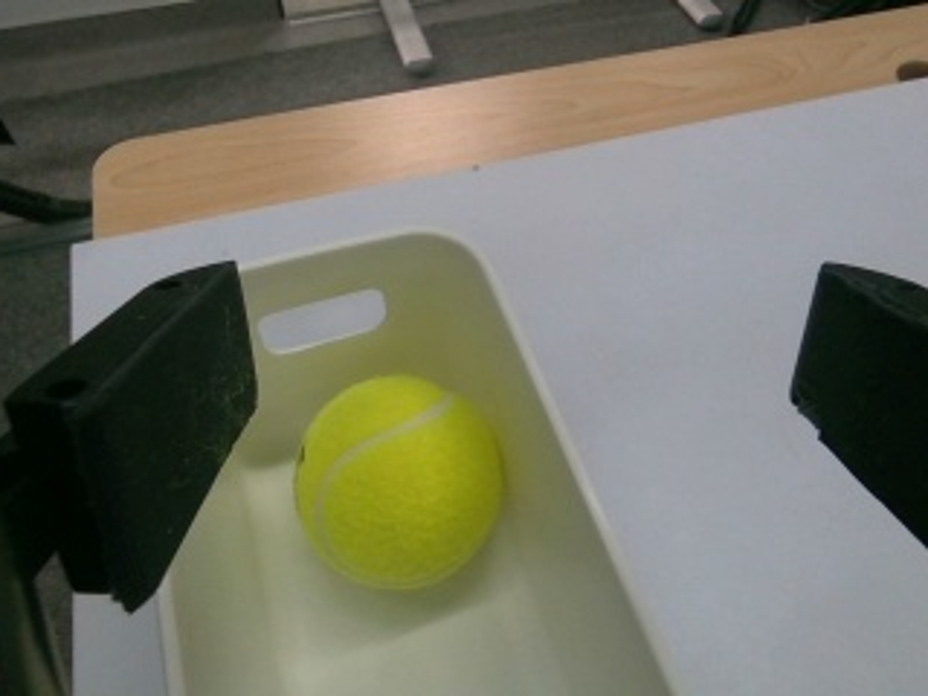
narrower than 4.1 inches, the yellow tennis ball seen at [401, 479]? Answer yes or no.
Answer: Yes.
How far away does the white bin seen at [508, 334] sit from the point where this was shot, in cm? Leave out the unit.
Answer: 17.1
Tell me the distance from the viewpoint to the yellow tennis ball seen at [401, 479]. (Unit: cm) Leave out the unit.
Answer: 18.7
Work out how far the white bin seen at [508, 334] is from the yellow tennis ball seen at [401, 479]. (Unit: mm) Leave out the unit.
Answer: 55
